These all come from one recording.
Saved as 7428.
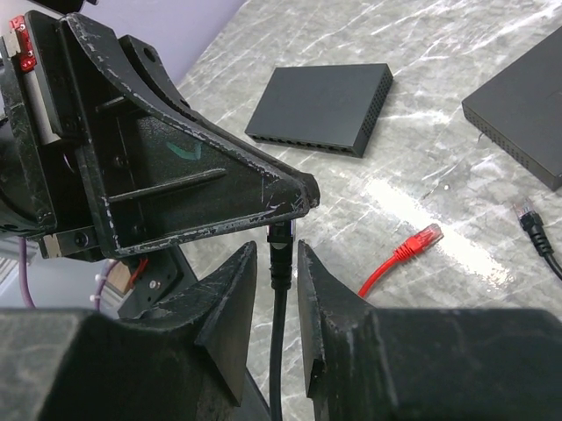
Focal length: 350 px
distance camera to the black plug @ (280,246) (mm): 145
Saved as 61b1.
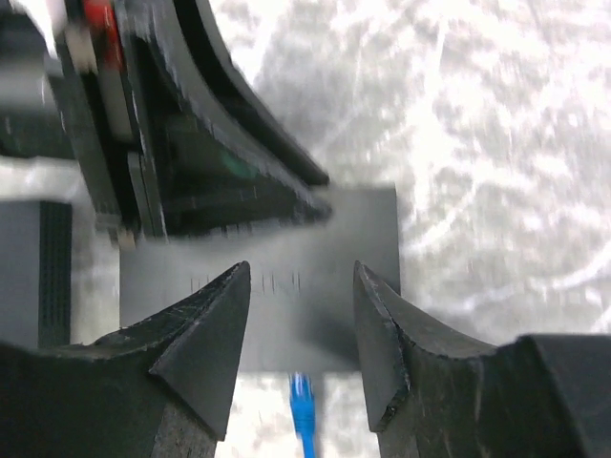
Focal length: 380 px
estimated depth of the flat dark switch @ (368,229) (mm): 198
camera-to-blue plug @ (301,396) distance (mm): 212
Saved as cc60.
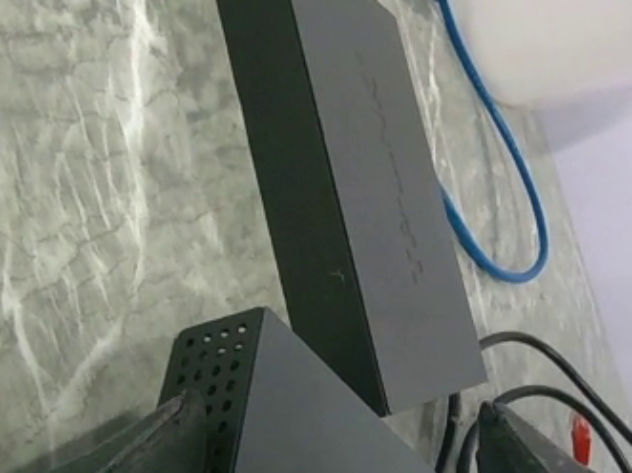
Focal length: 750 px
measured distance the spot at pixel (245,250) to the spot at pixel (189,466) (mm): 91
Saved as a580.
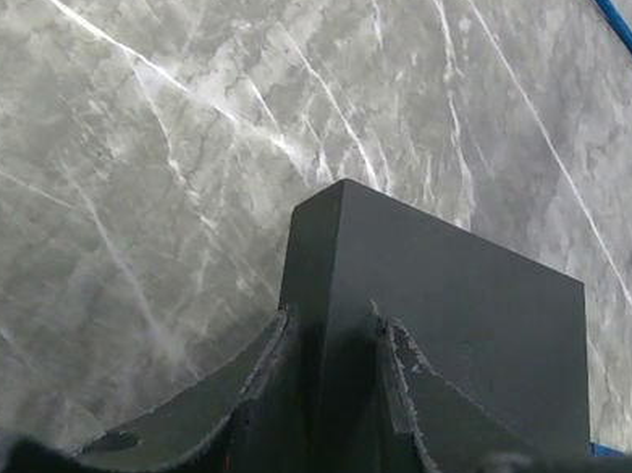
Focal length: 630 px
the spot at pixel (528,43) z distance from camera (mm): 273
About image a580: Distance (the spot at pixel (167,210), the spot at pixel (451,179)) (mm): 105
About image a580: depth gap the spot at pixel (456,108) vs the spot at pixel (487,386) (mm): 66
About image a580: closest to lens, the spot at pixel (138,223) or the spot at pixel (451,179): spot at pixel (138,223)
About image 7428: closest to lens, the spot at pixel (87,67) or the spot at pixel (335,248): spot at pixel (87,67)
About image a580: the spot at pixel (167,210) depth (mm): 158
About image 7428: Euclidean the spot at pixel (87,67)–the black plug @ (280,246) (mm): 109
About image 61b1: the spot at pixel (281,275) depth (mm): 202
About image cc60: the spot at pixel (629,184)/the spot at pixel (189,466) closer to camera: spot at pixel (189,466)
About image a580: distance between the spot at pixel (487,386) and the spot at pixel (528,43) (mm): 172
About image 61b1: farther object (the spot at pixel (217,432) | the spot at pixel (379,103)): spot at pixel (379,103)
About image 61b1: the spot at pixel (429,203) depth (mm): 219
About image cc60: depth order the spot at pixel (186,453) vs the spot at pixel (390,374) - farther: spot at pixel (390,374)
